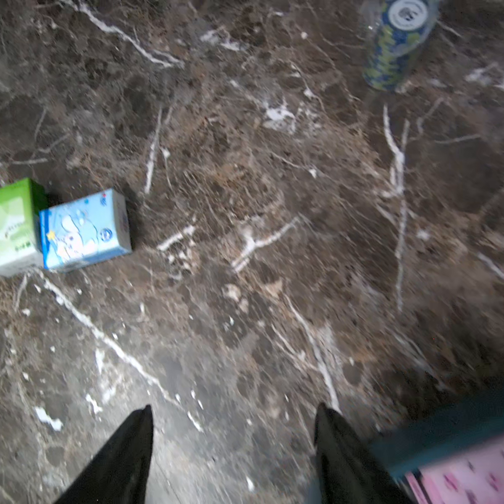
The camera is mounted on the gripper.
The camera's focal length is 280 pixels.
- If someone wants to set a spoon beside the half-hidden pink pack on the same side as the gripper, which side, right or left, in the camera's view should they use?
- left
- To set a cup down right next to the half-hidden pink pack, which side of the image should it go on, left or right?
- right
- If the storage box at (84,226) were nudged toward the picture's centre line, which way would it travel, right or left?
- right
